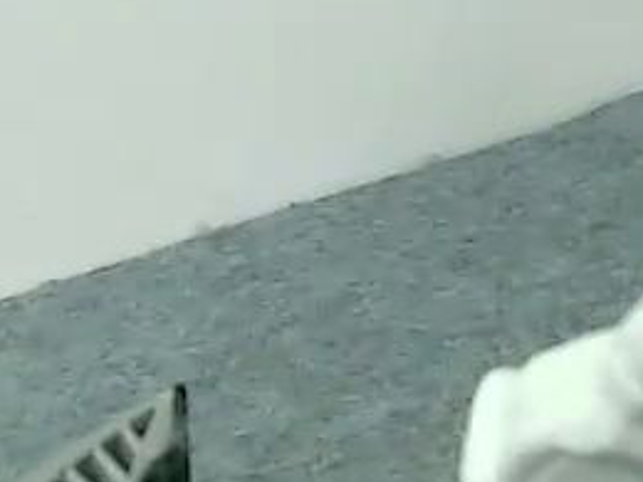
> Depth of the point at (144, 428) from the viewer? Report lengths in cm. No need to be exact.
about 11 centimeters
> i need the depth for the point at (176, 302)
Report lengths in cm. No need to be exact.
about 50 centimeters
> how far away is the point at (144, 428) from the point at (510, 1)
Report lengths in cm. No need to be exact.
about 46 centimeters
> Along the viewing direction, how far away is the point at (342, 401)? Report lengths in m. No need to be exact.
about 0.43 meters
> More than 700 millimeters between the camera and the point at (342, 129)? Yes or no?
no
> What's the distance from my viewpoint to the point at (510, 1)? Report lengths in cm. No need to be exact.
about 54 centimeters
